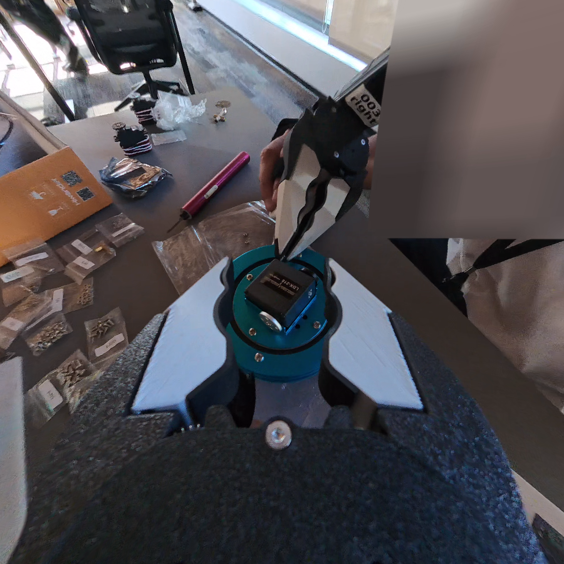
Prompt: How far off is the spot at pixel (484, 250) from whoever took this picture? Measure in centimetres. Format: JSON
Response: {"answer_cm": 31.0}

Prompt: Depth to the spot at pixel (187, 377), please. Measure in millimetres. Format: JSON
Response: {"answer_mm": 68}

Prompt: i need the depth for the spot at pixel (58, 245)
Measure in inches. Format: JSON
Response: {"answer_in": 12.8}

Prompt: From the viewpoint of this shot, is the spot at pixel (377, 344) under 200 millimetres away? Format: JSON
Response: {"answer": true}

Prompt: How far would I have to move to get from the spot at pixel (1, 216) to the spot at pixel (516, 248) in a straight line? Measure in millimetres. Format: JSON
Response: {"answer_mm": 630}

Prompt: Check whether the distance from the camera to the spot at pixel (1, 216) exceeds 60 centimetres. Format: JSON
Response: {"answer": false}

